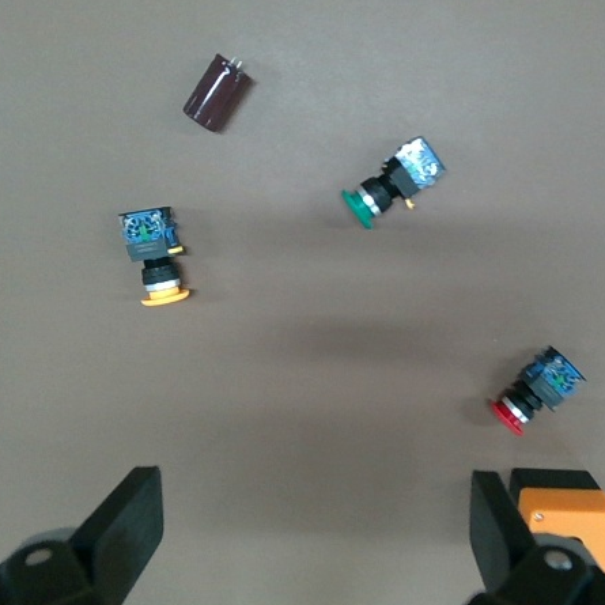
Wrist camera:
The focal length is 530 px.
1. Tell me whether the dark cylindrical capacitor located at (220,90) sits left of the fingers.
yes
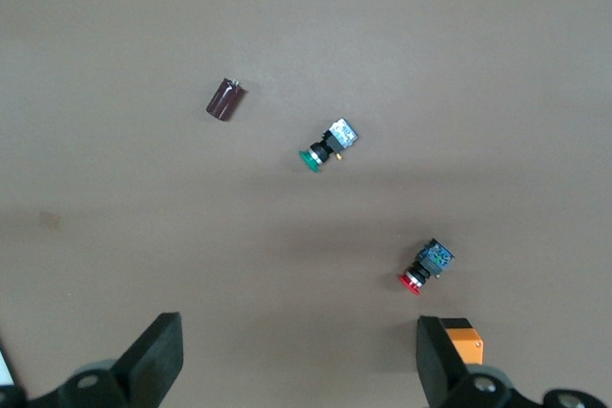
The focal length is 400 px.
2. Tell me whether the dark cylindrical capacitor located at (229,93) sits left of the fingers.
yes
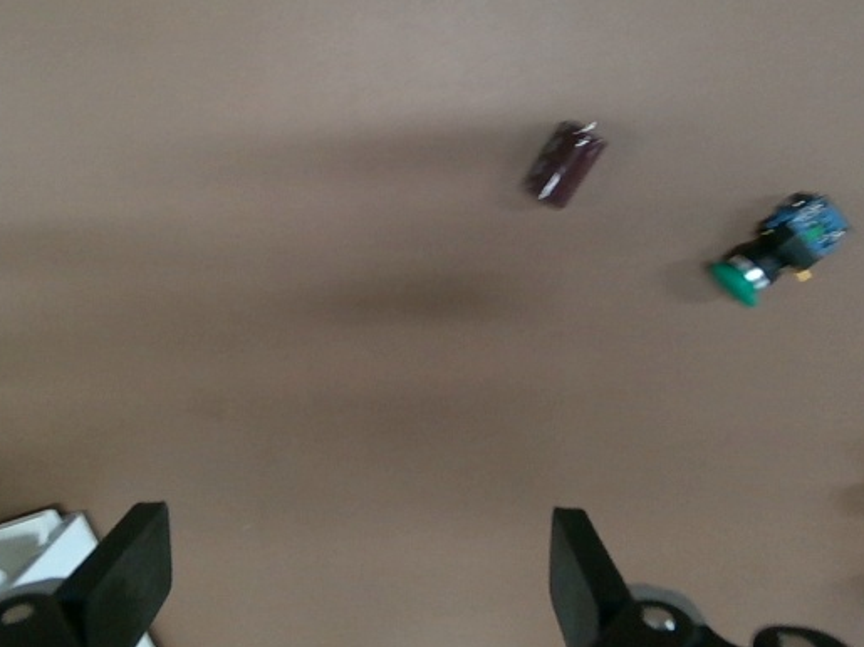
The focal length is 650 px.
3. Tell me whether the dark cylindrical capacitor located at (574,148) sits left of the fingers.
no
